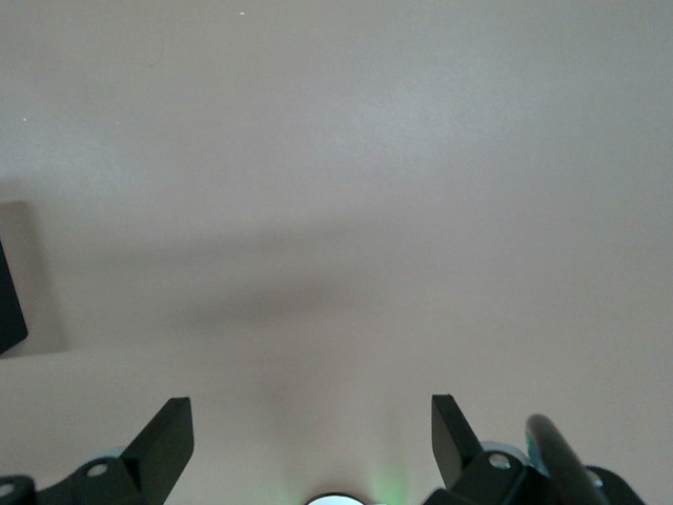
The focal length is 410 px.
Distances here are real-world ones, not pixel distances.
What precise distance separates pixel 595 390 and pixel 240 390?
586 millimetres

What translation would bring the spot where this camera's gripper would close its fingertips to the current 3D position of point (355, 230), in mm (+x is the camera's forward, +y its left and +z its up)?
(454, -36, 95)

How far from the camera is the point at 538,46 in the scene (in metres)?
0.551

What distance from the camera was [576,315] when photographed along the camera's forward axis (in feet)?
2.072

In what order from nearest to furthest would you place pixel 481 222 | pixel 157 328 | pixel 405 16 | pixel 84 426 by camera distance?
pixel 405 16, pixel 481 222, pixel 157 328, pixel 84 426

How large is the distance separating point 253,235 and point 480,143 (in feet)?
1.181

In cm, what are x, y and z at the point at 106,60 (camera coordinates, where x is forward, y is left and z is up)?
(57.8, 33.3, 27.8)

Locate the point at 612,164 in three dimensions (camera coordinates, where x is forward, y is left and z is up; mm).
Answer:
(581, -394, 129)

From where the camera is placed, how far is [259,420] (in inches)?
27.37

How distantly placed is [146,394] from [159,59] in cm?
53.6

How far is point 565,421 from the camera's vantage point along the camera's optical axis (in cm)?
67.2

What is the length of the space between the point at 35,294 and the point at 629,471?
1040 millimetres

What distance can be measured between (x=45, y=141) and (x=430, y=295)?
0.629 metres

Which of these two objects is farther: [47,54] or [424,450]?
[424,450]

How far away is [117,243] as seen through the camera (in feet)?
2.090

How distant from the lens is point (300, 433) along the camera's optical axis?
69.8cm

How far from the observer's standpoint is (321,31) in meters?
0.558

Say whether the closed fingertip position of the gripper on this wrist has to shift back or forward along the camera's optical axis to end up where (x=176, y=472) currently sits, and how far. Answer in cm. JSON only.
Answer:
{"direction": "back", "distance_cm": 3.0}

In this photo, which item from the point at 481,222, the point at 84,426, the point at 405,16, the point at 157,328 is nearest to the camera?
the point at 405,16

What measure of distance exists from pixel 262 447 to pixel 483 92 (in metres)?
0.672

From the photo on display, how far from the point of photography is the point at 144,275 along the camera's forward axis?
647 millimetres

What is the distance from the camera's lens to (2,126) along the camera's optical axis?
1.981 ft

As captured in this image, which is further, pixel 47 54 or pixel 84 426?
pixel 84 426

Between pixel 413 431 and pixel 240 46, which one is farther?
pixel 413 431

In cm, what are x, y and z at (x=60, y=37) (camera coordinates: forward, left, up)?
(57.4, 39.6, 30.8)

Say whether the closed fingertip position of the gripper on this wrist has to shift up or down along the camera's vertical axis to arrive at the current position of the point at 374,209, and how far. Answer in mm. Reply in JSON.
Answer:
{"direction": "up", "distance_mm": 126}

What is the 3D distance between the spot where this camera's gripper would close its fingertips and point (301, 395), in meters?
0.549
